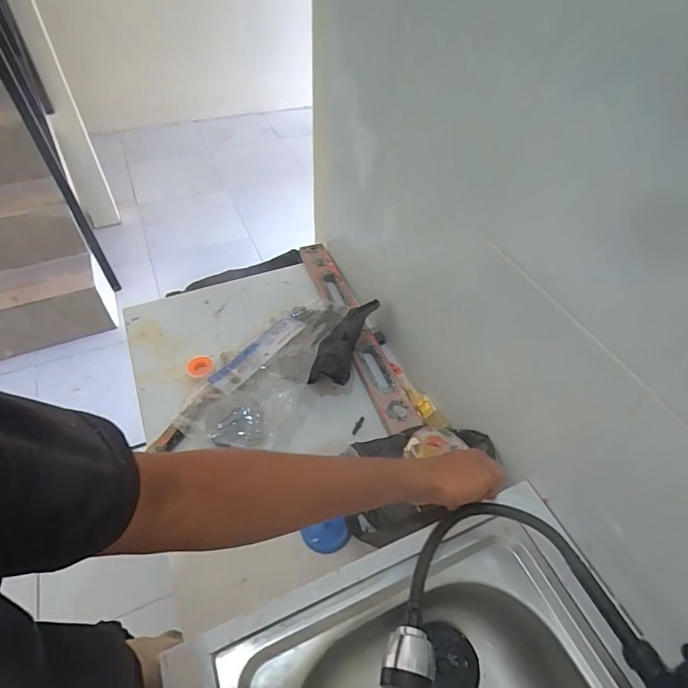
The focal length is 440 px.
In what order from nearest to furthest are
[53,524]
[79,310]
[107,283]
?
[53,524] → [79,310] → [107,283]

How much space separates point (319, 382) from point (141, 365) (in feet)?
1.217

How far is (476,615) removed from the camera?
1.798 feet

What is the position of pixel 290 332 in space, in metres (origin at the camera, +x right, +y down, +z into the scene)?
(-0.106, -0.024, 0.867)

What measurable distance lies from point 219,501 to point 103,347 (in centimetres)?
165.3

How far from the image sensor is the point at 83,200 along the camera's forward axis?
83.61 inches

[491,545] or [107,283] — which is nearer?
[491,545]

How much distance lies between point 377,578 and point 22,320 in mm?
1727

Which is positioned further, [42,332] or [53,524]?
[42,332]

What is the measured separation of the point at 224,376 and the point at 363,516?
1.139ft

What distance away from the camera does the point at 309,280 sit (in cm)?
102.7

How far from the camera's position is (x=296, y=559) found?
0.664 m

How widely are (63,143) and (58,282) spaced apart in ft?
2.288

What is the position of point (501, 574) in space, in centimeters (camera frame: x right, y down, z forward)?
(19.4, 28.4, 53.8)

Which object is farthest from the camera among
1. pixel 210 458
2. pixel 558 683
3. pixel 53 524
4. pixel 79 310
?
pixel 79 310

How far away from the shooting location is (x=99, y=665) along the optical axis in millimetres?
368

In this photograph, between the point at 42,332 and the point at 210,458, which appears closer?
the point at 210,458

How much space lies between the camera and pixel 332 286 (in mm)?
1031

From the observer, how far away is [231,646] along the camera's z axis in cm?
47.2

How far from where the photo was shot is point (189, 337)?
950mm

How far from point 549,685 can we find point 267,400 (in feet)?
1.733

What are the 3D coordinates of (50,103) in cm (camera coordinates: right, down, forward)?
(-114.8, -93.8, 170.8)

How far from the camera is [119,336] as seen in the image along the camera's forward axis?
1779 millimetres
